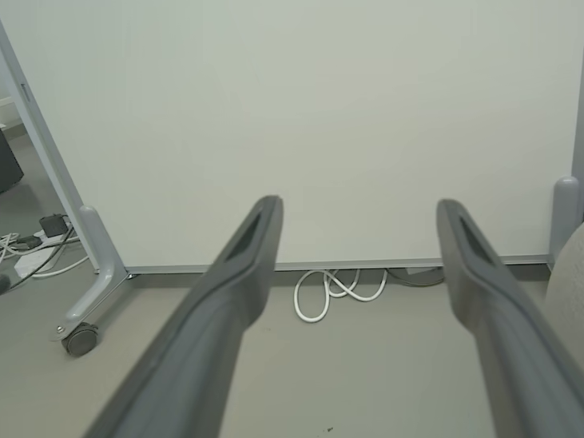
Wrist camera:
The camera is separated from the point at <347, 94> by 62.2 cm.
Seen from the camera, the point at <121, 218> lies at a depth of 91.3 cm.
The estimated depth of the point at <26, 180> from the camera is 219.9 cm.
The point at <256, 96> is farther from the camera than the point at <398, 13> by 13.5 cm.
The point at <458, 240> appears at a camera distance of 8.6 cm.
